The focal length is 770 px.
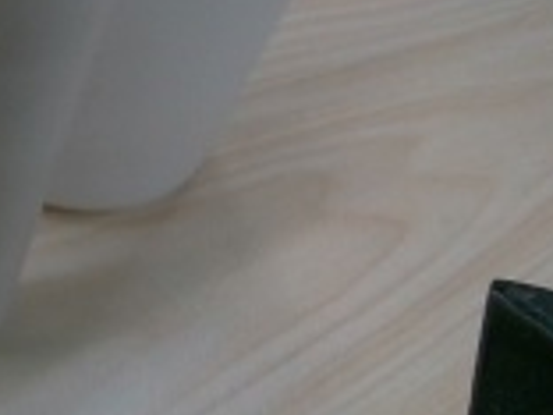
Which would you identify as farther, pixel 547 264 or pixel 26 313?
pixel 547 264

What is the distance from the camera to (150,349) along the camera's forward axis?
0.155m

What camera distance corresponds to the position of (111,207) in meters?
0.171

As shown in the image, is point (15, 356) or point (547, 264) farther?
point (547, 264)

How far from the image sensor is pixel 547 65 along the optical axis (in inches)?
11.84

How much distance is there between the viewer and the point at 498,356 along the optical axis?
96 mm

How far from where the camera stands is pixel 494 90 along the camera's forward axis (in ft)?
0.903

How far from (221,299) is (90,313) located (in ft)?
0.102

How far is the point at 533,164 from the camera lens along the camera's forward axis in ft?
0.837

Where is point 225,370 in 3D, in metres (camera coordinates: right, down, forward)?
(-0.011, 0.034, 0.160)

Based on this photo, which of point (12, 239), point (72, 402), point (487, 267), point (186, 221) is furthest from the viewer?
point (487, 267)

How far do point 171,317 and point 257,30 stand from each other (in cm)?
6.1

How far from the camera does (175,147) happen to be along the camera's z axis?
6.37 inches

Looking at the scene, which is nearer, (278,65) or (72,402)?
(72,402)

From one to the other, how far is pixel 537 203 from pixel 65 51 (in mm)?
183

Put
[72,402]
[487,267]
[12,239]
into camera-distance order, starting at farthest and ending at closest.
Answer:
[487,267], [72,402], [12,239]

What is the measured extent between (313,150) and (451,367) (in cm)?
6.7

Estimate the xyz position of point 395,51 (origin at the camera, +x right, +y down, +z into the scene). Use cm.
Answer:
(3.6, -5.0, 26.8)

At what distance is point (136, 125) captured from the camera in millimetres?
151

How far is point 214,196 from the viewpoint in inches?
7.52

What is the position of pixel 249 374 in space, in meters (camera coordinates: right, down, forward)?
(-0.006, 0.035, 0.162)

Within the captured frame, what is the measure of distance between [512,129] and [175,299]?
0.142 m

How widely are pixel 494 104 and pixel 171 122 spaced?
146 mm
